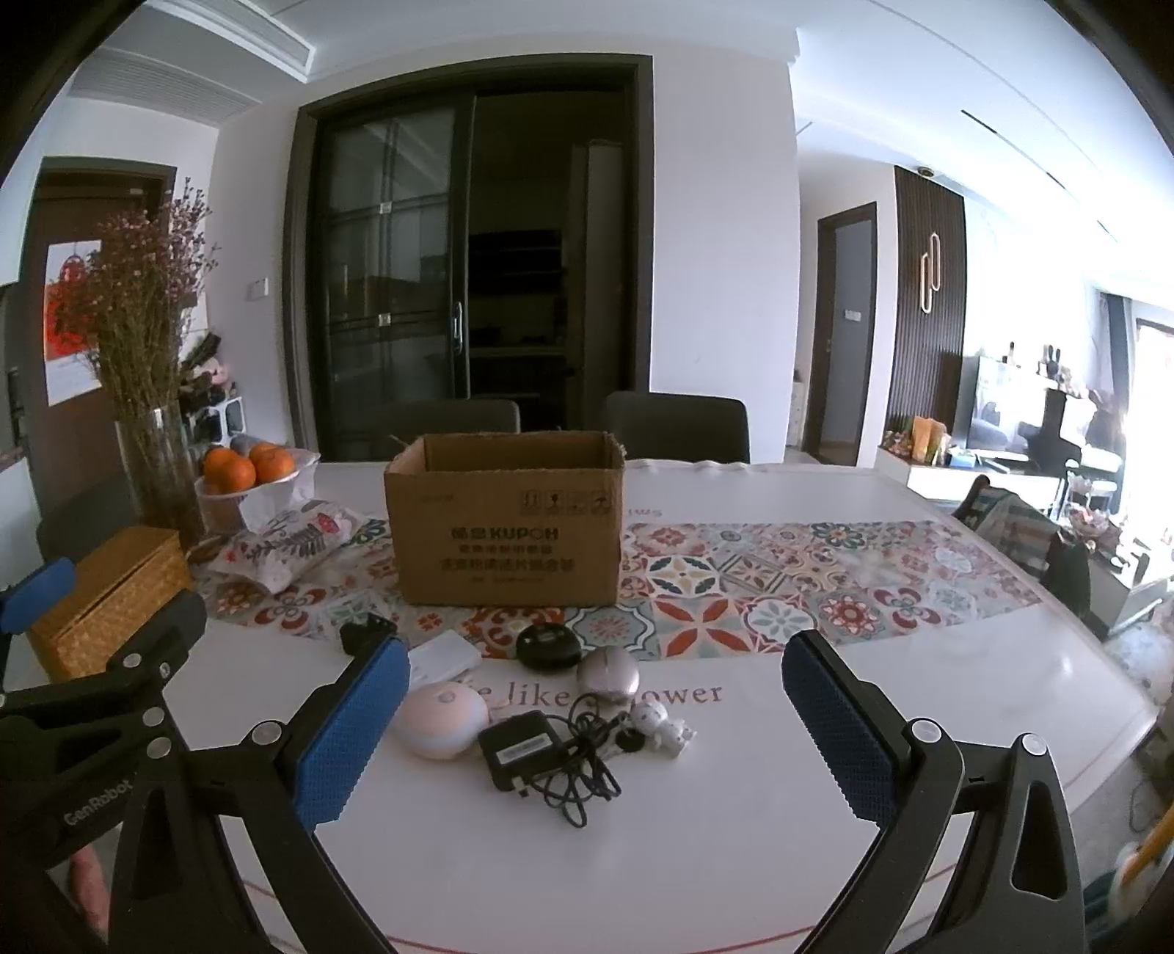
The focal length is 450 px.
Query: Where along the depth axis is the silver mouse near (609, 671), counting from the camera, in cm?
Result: 34.4
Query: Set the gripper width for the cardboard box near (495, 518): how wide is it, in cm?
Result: 22.5
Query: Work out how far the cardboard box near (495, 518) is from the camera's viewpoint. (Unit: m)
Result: 0.414
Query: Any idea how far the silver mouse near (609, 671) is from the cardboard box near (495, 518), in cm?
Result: 17.3
